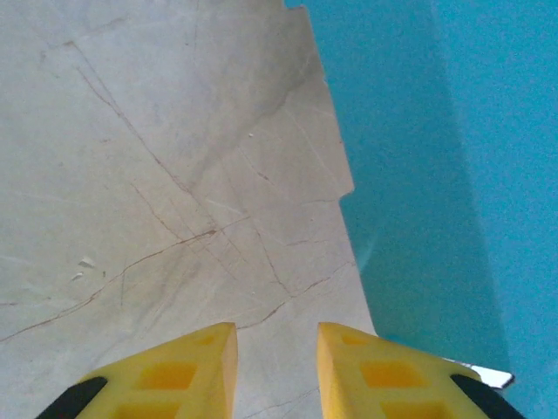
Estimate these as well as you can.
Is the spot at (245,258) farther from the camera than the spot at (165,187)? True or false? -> true
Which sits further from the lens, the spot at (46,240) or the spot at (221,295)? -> the spot at (221,295)
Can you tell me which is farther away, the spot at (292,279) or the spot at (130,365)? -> the spot at (292,279)
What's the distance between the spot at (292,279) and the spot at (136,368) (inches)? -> 3.2 inches
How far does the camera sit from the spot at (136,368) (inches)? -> 2.6 inches
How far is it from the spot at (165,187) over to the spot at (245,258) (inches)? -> 1.6 inches
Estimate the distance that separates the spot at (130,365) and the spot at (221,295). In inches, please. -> 2.0 inches
